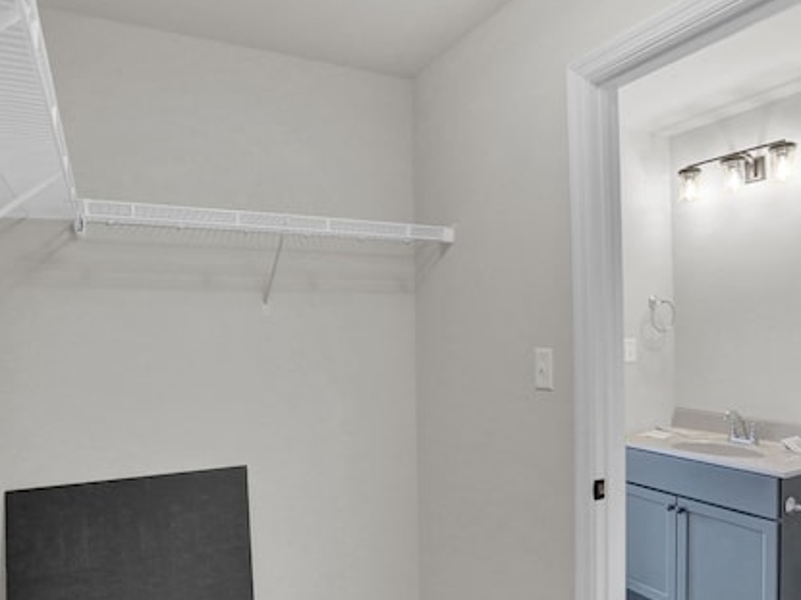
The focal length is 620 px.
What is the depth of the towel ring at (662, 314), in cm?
348.8
